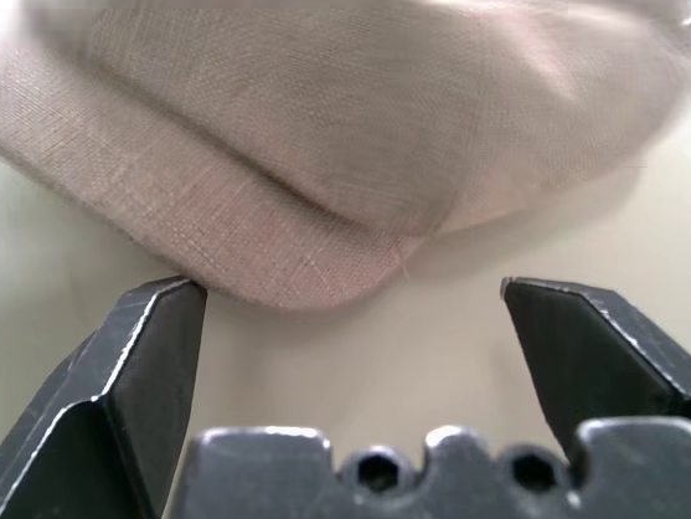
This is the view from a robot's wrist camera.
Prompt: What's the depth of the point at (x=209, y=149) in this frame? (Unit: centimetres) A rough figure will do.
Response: 10 centimeters

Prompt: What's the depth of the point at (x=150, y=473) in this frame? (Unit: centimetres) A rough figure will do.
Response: 6 centimeters

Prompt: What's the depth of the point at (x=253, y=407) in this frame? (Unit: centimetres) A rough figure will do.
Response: 10 centimeters

